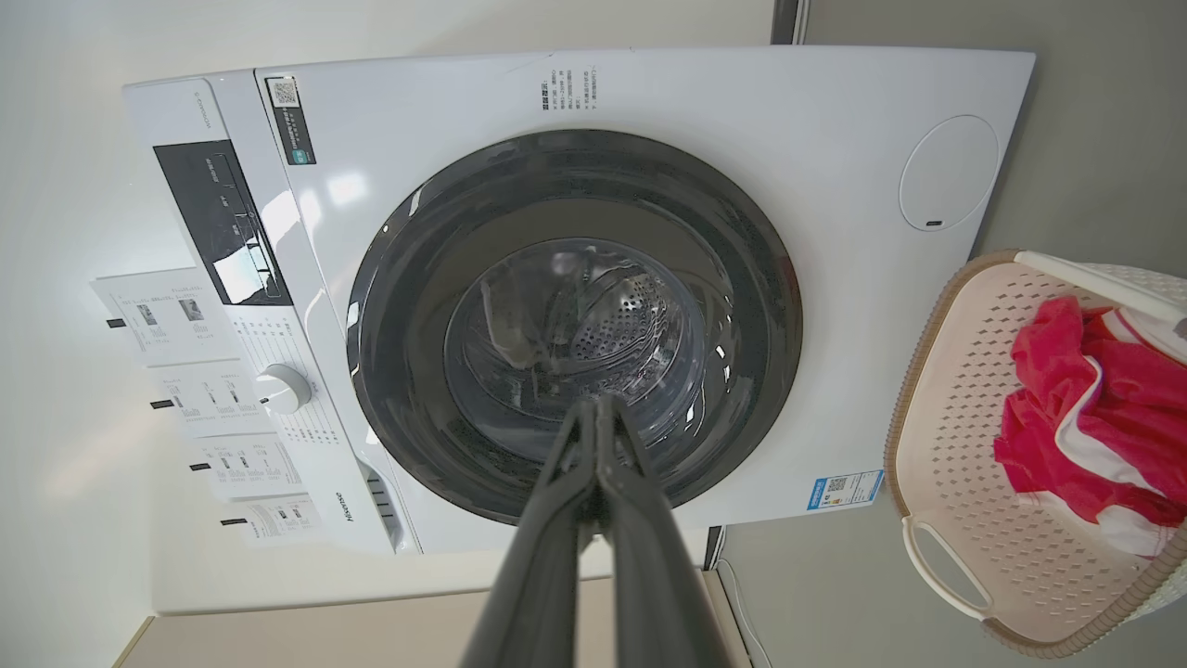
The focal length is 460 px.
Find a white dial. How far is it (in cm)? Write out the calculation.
Location: (282, 388)
Edge pixels: (263, 371), (299, 407)
Size in the image = √((299 - 263)² + (407 - 371)²) = 51 px
True size ≈ 5.3 cm
Depth = focal length × true size / size in the image = 460 × 5.3 / 51 = 47.8 cm
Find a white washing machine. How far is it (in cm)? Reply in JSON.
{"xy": [525, 230], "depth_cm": 41.8}
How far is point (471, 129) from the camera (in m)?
0.37
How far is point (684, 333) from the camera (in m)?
0.52
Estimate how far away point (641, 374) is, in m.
0.56
